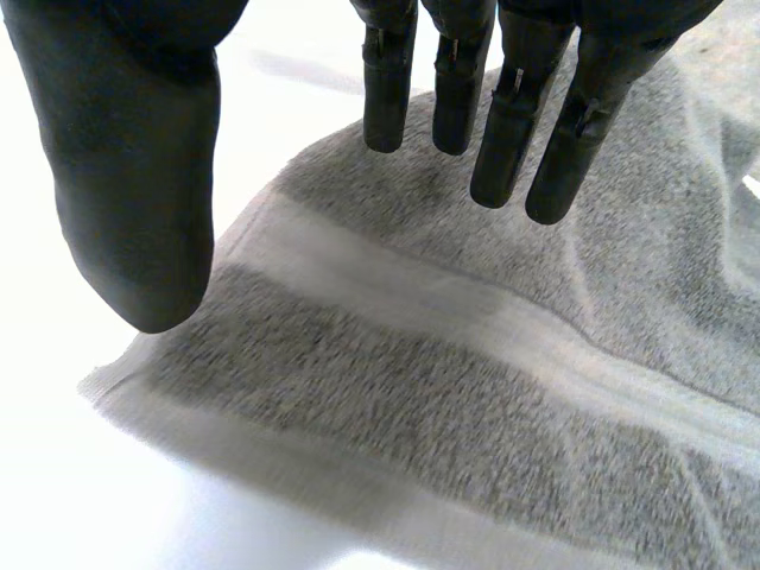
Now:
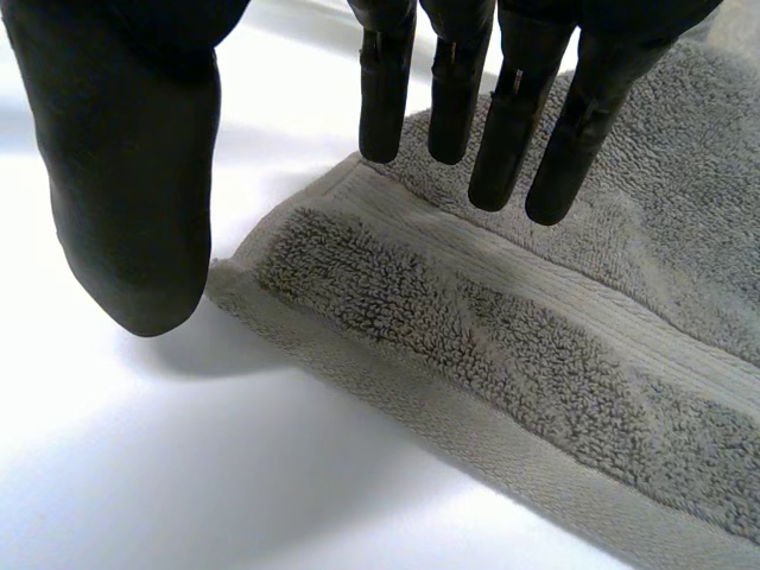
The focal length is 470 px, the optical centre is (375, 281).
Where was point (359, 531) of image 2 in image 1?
out of view
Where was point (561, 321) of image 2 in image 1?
[482, 360]
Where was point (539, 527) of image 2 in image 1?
out of view
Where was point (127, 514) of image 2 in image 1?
out of view
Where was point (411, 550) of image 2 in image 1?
out of view
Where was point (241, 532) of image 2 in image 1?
out of view
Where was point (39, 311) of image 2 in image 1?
out of view
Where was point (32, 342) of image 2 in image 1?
out of view
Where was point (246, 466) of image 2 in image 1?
out of view
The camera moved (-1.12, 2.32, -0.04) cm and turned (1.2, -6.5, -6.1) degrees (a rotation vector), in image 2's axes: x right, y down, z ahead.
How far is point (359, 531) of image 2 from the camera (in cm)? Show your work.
In image 1: out of view, so can't triangulate
Estimated depth ≈ 11.3 cm
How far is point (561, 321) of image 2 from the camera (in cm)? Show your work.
In image 1: (482, 360)
Lens distortion: small
Corrected for the turn = (482, 360) rotated by (-1.2, 6.5, 6.1) degrees = (530, 387)
Parallax in y = 387 − 321 = 66 px
Pixels from centre = 387 − 281 = 106 px
Depth = (focal length × move down − pixels from centre × move ahead) ÷ parallax = (470 × 2.32 − 106 × (-0.04)) ÷ 66 = (1090.4 − (-4.24)) ÷ 66 = 1094.64 ÷ 66 = 16.6 cm
